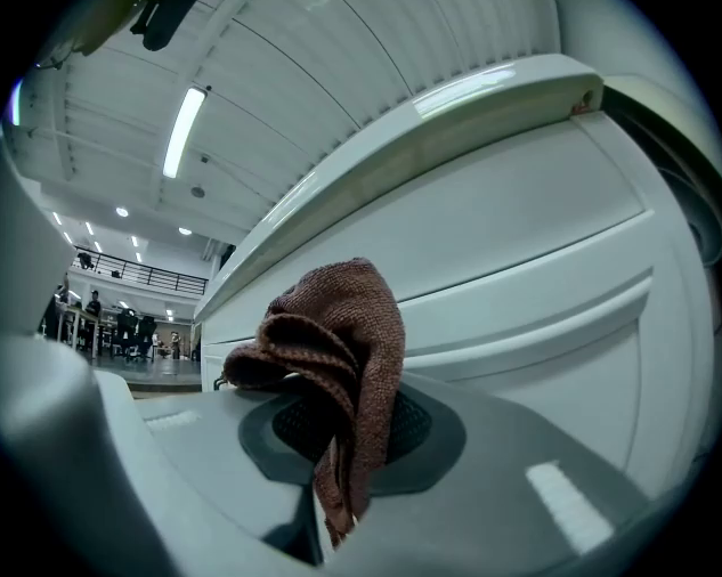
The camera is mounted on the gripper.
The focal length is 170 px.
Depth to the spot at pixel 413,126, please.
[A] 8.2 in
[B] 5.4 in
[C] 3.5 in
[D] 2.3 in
C

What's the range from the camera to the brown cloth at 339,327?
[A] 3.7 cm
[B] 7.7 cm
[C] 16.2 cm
B

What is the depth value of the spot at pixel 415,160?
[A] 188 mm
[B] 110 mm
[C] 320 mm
B

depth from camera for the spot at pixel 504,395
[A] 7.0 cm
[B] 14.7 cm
A

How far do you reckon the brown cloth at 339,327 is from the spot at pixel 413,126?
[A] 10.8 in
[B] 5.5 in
B

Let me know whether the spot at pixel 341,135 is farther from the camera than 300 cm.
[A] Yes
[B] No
B

